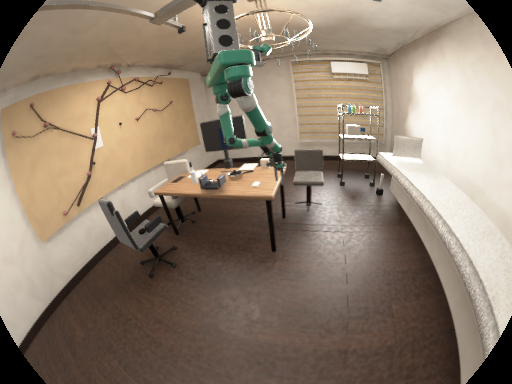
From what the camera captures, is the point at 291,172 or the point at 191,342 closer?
the point at 191,342

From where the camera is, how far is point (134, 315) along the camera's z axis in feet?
3.698

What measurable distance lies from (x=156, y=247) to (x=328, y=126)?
4652 millimetres

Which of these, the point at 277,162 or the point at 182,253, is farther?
the point at 182,253

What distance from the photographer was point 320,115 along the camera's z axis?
3803 mm

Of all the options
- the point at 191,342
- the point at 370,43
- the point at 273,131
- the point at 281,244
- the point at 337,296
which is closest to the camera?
the point at 191,342

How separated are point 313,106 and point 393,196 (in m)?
2.800

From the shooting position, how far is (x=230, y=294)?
142.4 centimetres

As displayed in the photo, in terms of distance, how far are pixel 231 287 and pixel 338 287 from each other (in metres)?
1.032

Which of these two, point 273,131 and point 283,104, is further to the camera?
point 273,131

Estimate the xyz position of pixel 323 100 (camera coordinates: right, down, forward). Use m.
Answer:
(1.755, -2.379, 3.779)

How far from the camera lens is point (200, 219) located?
2679 mm

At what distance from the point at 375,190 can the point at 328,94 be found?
2703 millimetres

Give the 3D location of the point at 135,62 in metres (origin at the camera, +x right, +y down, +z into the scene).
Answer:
(-2.273, -2.443, 1.992)

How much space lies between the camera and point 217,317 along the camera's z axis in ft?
3.943

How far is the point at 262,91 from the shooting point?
13.569 ft

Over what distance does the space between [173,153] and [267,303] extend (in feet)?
11.718

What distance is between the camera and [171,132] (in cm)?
344.5

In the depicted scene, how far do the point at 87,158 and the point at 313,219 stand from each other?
11.641 feet

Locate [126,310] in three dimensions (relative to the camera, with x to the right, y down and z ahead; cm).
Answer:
(-140.8, 128.9, 116.0)

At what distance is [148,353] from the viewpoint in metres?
0.790

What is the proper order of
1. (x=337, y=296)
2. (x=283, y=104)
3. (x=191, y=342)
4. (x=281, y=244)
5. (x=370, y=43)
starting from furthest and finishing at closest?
1. (x=283, y=104)
2. (x=370, y=43)
3. (x=281, y=244)
4. (x=337, y=296)
5. (x=191, y=342)

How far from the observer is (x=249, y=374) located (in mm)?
721
